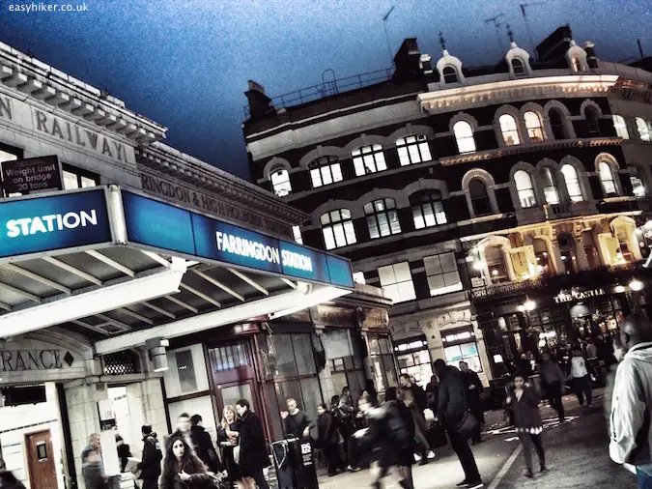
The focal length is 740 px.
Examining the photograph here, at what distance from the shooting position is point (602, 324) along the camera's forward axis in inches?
1654

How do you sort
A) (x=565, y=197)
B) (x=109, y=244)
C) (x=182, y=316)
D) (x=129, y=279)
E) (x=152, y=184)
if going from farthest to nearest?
(x=565, y=197), (x=152, y=184), (x=182, y=316), (x=129, y=279), (x=109, y=244)

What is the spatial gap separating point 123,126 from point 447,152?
25.6m

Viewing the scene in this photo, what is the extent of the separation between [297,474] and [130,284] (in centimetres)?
441

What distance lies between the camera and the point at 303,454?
13.5 meters

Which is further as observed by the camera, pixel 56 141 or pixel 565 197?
pixel 565 197

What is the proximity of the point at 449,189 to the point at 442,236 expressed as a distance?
2.61 m

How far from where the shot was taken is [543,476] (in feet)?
36.5

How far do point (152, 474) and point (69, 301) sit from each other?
4079mm

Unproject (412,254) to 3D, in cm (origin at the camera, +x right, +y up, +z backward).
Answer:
(477, -56, -4050)

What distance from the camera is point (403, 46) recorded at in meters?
44.2

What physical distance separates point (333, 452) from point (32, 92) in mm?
10783

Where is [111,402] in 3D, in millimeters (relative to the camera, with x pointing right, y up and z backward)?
(-5027, -3702, -17312)

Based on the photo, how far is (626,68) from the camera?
46750 mm

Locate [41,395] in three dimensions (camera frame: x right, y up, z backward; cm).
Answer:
(-604, -321, -1566)

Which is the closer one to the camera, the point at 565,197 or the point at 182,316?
the point at 182,316

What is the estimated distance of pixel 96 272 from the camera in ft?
38.4

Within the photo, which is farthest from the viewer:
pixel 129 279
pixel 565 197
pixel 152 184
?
pixel 565 197

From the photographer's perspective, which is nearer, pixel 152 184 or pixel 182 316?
pixel 182 316

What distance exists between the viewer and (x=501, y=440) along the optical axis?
17.1 meters

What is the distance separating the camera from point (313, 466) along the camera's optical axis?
1354cm

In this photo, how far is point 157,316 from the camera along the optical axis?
16.8m

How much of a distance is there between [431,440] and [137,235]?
11.4 meters
